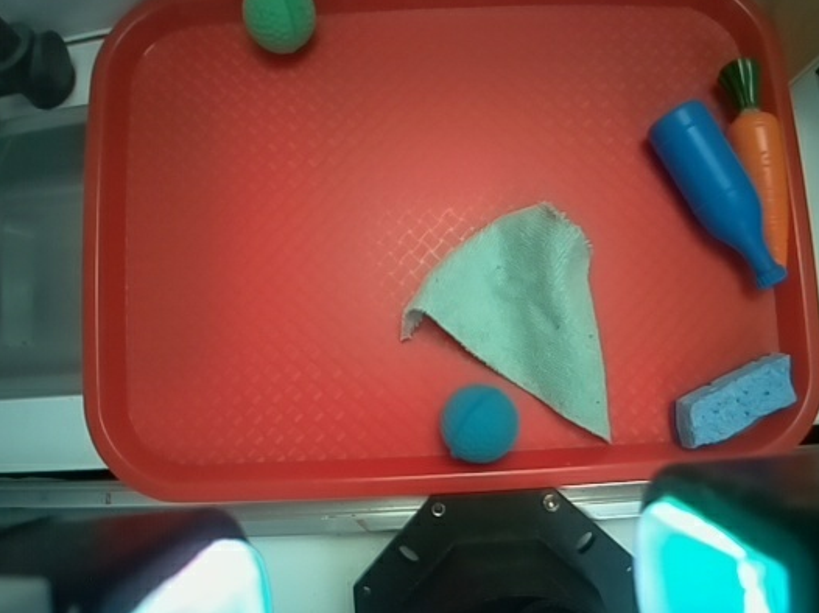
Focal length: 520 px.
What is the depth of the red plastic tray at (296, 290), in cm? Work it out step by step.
Physical span ≈ 40.0 cm
Edges: (84, 240), (810, 240)
Span in pixels = 810 − 84 = 726 px
Depth = focal length × physical span / span in pixels = 520 × 40.0 / 726 = 28.7 cm
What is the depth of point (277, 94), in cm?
29.1
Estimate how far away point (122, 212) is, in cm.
28.0
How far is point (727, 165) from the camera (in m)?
0.266
